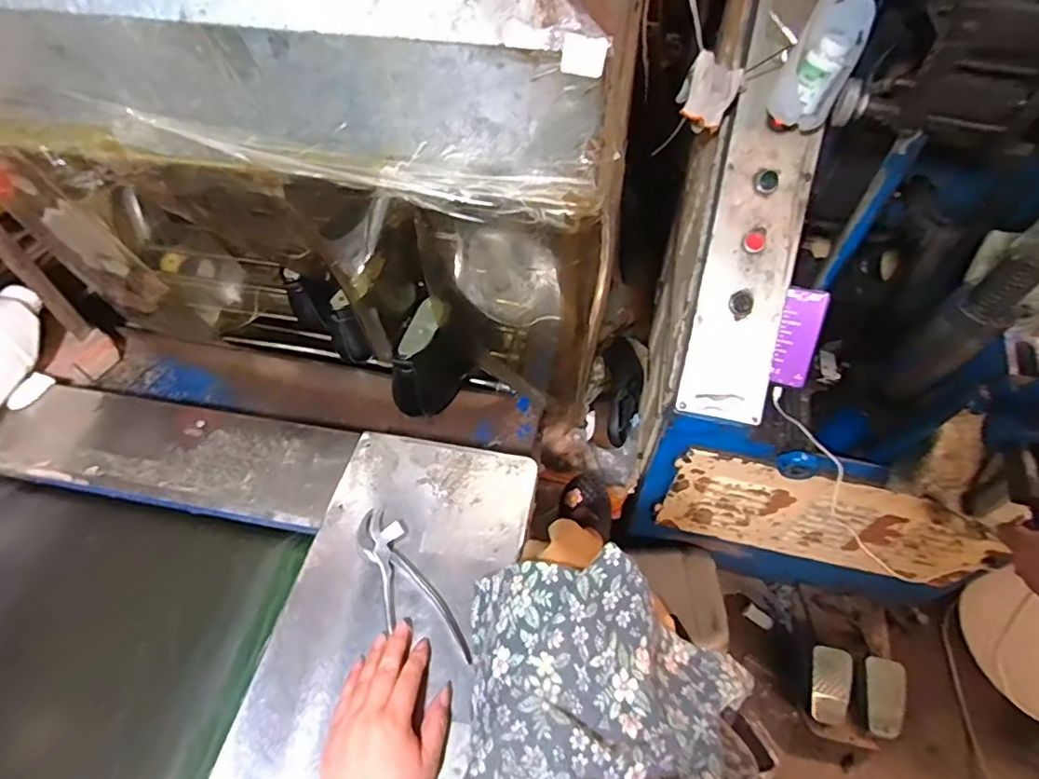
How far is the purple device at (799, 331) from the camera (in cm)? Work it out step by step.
Opposite edges: (811, 289), (786, 387)
True size ≈ 16.2 cm
Apparent size = √((811 - 786)² + (387 - 289)²) = 101 px
Focal length ≈ 570 px
Distance from the camera = focal length · true size / apparent size = 570 · 16.2 / 101 = 91.4 cm
